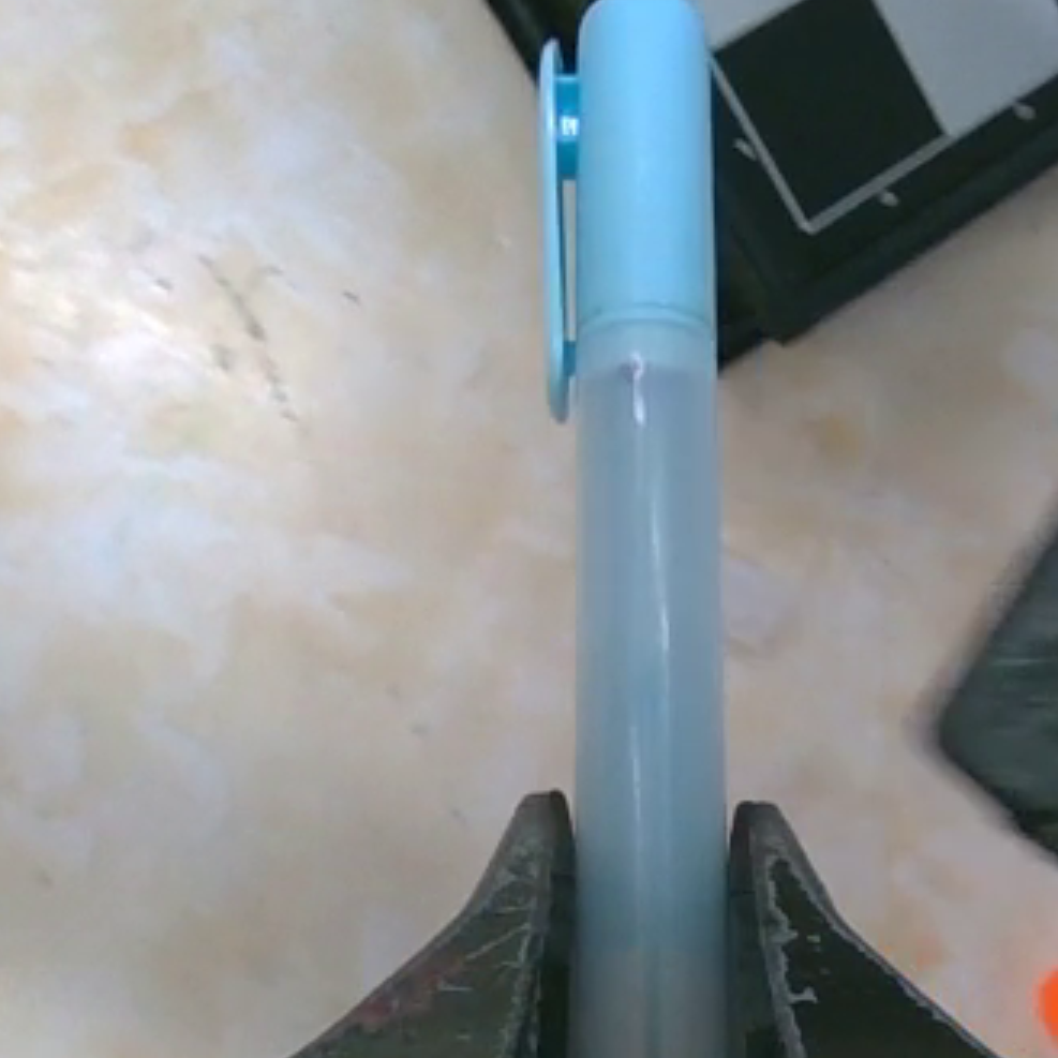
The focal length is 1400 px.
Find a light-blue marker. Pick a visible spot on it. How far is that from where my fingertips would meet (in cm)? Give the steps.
Where the fingertips would meet: pixel (668, 838), depth ≈ 14.9 cm
Light-blue marker: pixel (622, 107), depth ≈ 14.1 cm
Ahead = object depth - fingertip depth = 14.1 - 14.9 = -0.8 cm
Right of the fingertips ≈ -0.4 cm
Down from the fingertips ≈ -7.5 cm
Distance = √(ahead² + right² + down²) = √((-0.8)² + (-0.4)² + (-7.5)²) = 7.6 cm
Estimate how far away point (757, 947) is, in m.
0.105
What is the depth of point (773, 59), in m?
0.249
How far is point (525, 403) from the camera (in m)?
0.274
